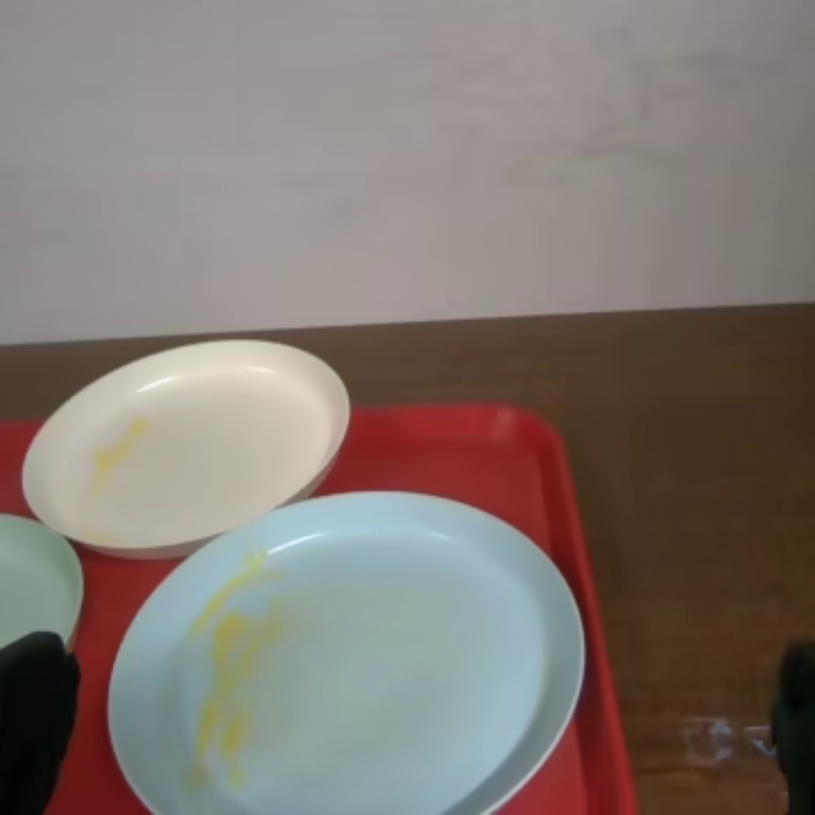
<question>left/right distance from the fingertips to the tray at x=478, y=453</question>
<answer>right: 0.033 m</answer>
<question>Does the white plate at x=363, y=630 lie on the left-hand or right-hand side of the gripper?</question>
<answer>left</answer>
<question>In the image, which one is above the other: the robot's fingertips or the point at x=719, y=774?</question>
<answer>the robot's fingertips</answer>
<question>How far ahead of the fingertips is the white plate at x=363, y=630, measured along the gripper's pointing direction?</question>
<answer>approximately 0.179 m</answer>
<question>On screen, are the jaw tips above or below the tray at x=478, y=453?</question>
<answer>below</answer>
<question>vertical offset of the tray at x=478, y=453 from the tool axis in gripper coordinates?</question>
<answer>down: 0.138 m</answer>
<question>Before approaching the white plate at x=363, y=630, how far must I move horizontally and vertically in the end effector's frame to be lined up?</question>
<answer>left: 0.026 m, down: 0.152 m</answer>
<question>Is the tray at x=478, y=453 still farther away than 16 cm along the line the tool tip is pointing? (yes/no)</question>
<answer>yes</answer>
